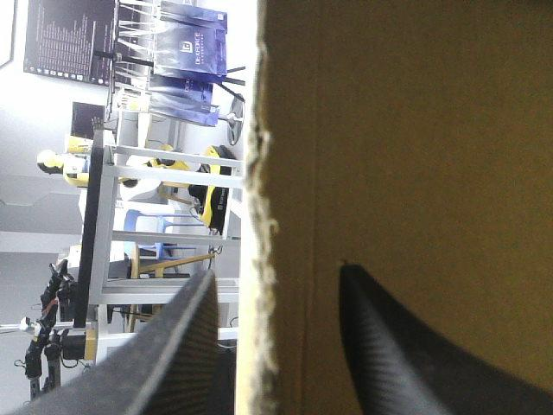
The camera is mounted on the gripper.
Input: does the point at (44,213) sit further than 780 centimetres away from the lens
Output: no
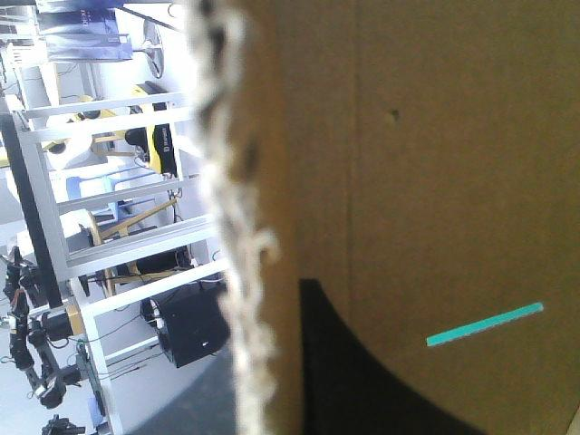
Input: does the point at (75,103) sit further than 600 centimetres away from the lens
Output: no
